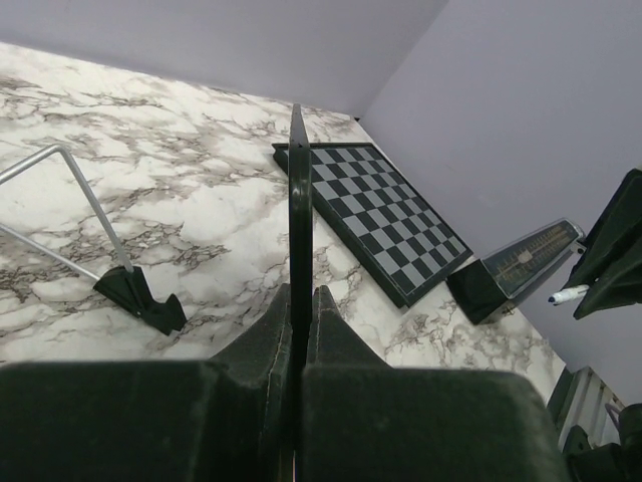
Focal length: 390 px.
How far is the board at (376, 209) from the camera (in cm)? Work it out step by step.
True span ≈ 31.5 cm
Edge pixels: (321, 143), (438, 284)
Apparent span = √((438 - 321)² + (284 - 143)²) = 183 px
Depth = focal length × true span / apparent span = 390 × 31.5 / 183 = 67.1 cm
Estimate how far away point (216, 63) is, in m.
0.639
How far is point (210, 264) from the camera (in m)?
0.405
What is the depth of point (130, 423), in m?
0.030
